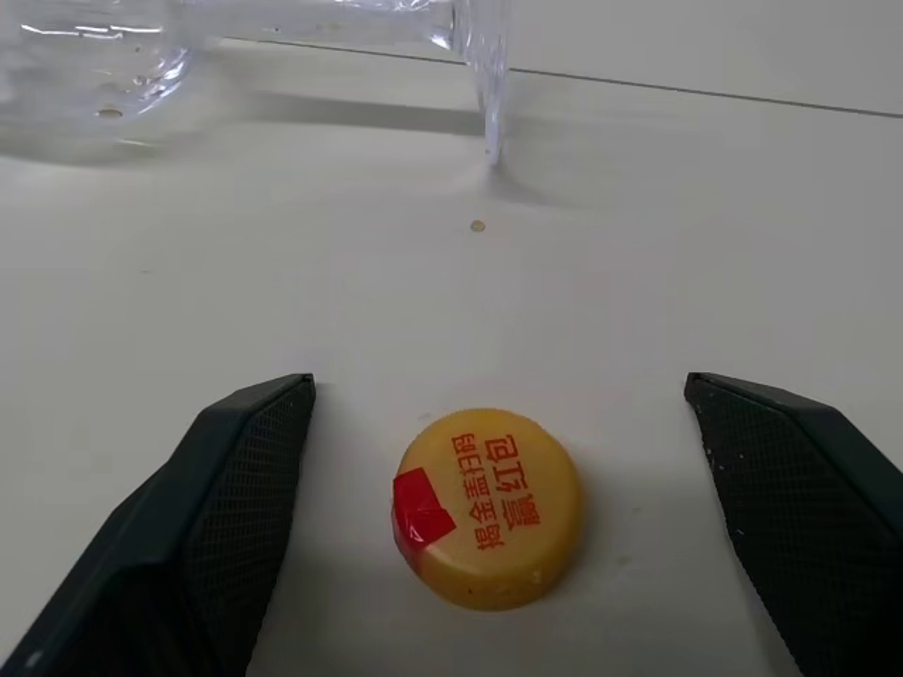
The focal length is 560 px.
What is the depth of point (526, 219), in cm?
14.4
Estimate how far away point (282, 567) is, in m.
0.09
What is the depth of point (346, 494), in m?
0.10
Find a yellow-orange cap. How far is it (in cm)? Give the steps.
Position in the image: (487, 499)
Edge pixels: (487, 409), (487, 610)
Size in pixels = 610 - 409 = 201 px
Actual size ~ 3.1 cm
Distance from the camera = focal length * actual size / size in pixels = 560 * 3.1 / 201 = 8.6 cm
